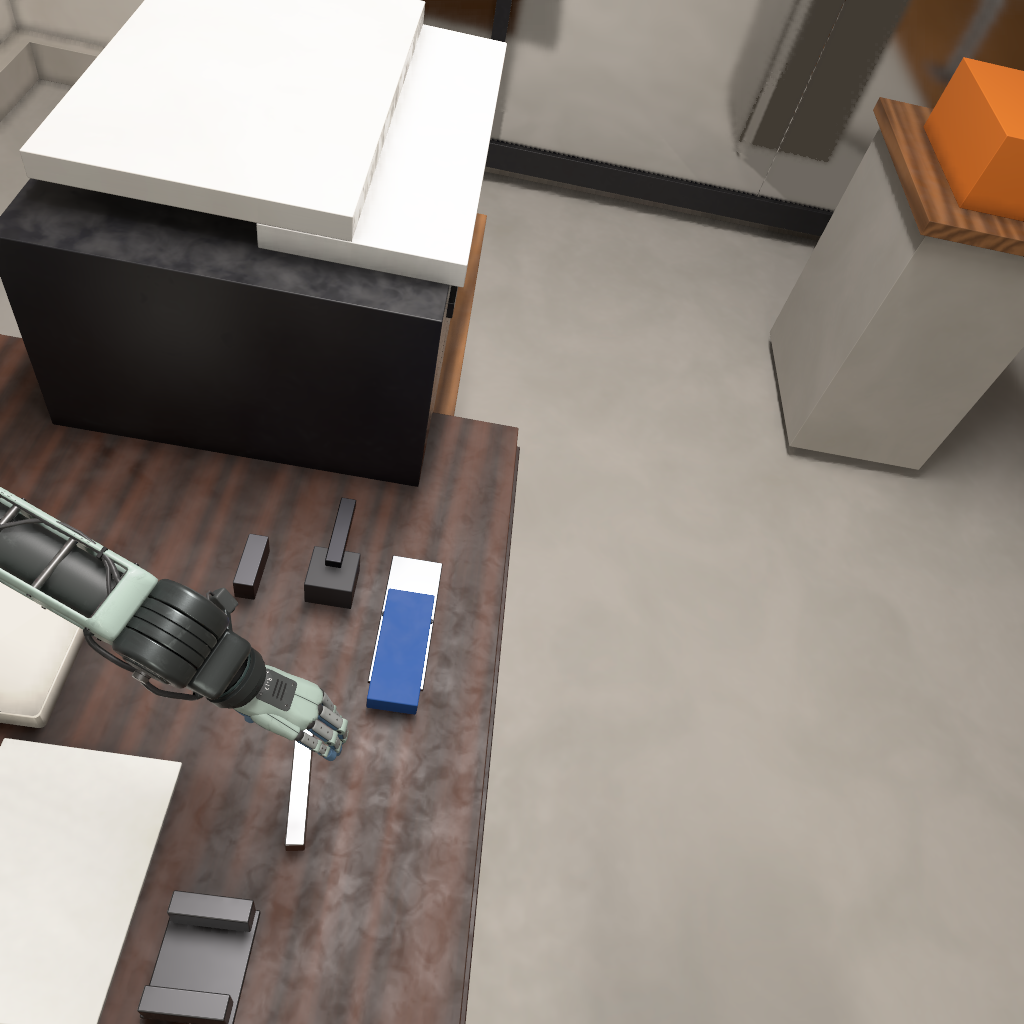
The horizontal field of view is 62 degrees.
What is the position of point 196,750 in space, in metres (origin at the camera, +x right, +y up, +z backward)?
(-0.411, -0.311, -1.113)

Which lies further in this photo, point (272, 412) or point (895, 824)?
point (895, 824)

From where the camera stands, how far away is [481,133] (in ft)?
4.598

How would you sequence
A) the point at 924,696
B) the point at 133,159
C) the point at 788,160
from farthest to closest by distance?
1. the point at 788,160
2. the point at 924,696
3. the point at 133,159

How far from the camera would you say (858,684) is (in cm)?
227.6

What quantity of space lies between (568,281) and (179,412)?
203.8 cm

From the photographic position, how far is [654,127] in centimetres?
318.7

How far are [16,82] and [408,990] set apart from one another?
348.8 centimetres

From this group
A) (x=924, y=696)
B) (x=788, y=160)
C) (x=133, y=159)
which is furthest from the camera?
(x=788, y=160)

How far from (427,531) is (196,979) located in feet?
2.266

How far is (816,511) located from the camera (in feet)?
8.649

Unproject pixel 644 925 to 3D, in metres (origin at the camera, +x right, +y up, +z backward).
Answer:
(0.280, -0.875, -1.809)

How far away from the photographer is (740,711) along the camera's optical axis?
2163mm

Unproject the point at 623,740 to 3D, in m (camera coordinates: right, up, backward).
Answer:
(0.268, -0.550, -2.058)

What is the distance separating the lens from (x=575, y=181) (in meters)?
3.359

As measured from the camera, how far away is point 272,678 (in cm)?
88.1

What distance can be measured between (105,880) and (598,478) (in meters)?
1.806

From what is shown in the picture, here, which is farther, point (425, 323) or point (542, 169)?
point (542, 169)

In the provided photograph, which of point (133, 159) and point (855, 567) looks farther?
point (855, 567)

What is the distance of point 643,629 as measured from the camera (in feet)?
7.418

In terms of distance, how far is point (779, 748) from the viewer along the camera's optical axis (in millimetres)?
2119

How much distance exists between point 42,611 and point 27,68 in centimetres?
294.9

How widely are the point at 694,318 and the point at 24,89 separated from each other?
8.699 ft
